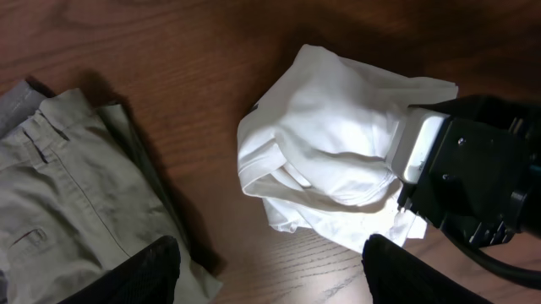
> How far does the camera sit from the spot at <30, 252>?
10.2 inches
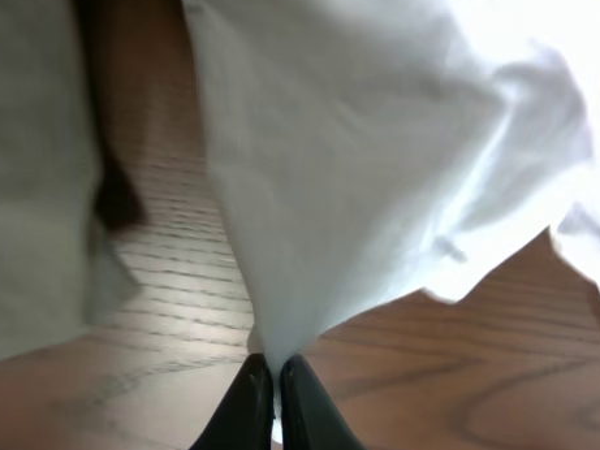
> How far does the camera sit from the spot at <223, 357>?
8.1 inches
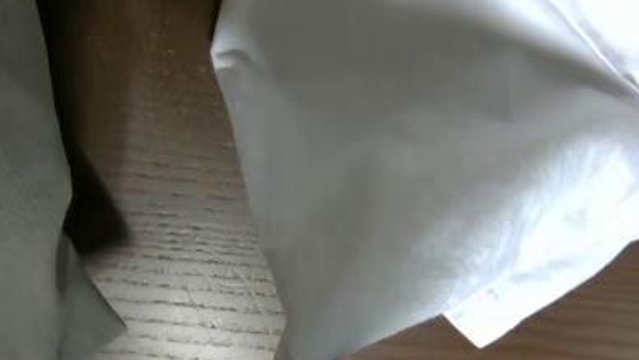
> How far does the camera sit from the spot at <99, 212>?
6.8 inches
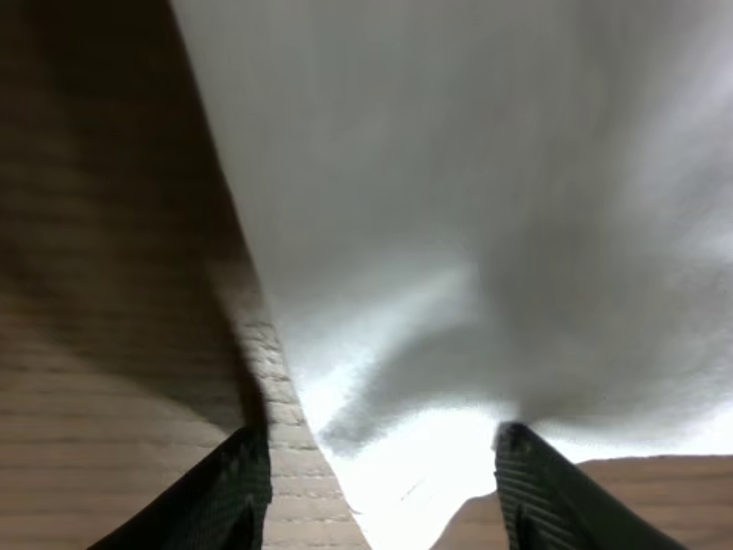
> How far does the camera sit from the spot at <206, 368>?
3.5 inches
